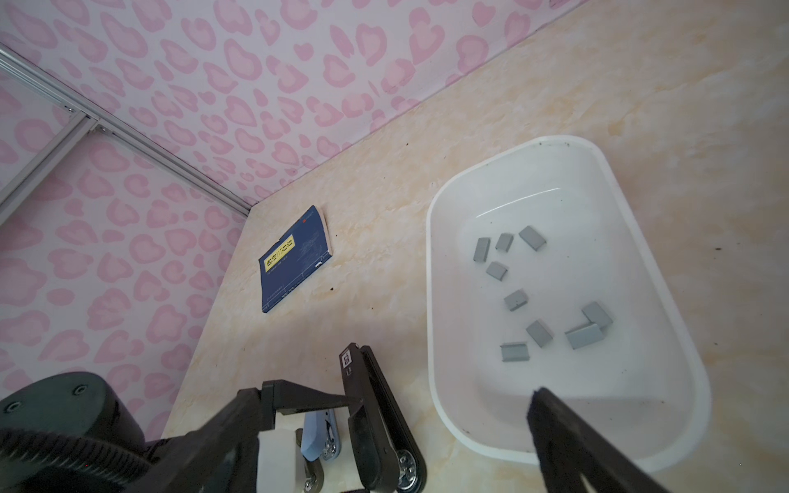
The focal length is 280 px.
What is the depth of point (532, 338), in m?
0.251
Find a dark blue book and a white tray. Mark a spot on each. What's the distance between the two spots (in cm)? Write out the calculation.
Dark blue book: at (300, 252), depth ≈ 55.0 cm
White tray: at (634, 382), depth ≈ 20.0 cm
Gap in the image plane ≈ 36.8 cm
Depth gap = 55.0 - 20.0 = 35.0 cm
Distance = √(gap in the image plane² + depth gap²) = √(36.8² + 35.0²) = 50.8 cm
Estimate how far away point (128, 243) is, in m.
0.676
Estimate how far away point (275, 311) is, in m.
0.532
